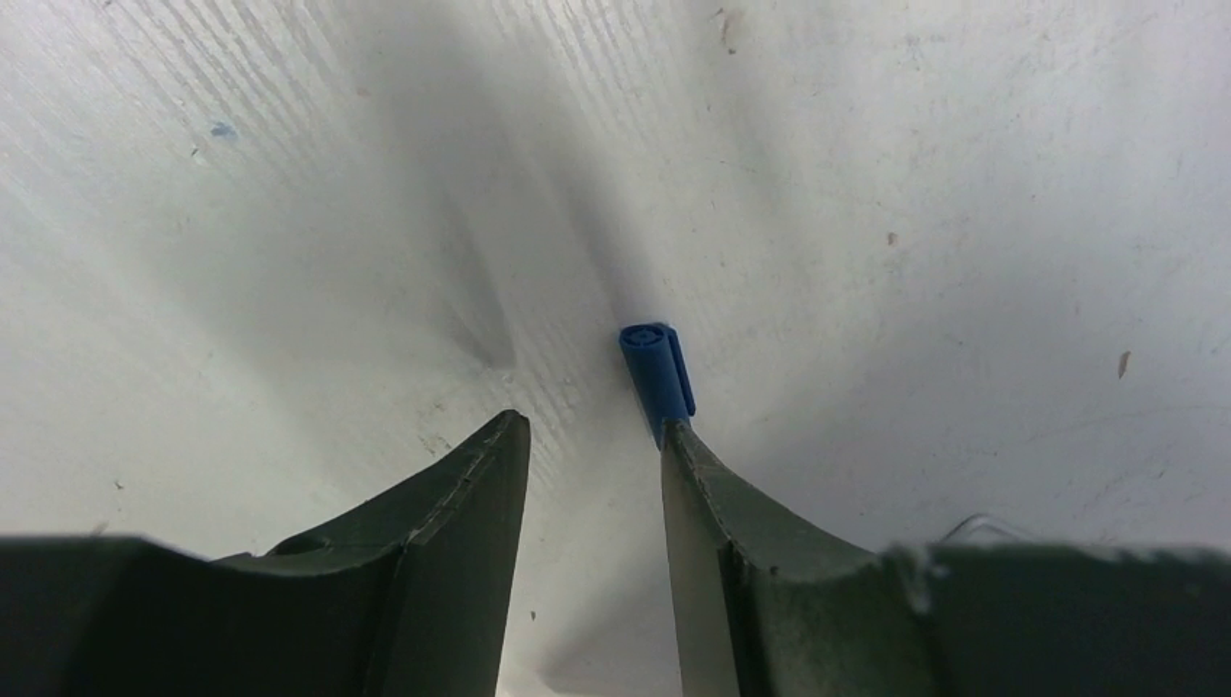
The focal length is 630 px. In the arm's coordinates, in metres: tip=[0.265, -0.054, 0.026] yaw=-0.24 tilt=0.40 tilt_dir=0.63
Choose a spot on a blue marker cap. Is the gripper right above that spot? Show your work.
Blue marker cap: pixel (648, 340)
Spot straight below the gripper: (574, 383)
Error right in the picture ≈ 0.018 m
Error up in the picture ≈ 0.014 m
Picture right, in the arm's axes = (cos(yaw), sin(yaw)) = (cos(-0.24), sin(-0.24)) = (0.971, -0.238)
Picture up, in the arm's axes = (-sin(yaw), cos(yaw)) = (0.238, 0.971)
Move = error right · picture right + error up · picture up = 0.018 · (0.971, -0.238) + 0.014 · (0.238, 0.971) = (0.021, 0.009) m
Target = tip + move = (0.265, -0.054) + (0.021, 0.009) = (0.286, -0.045) m
Length of the move = √(0.021² + 0.009²) = 0.023 m
Lined up (within 0.02 m)? 0.023 ≥ 0.02, so no
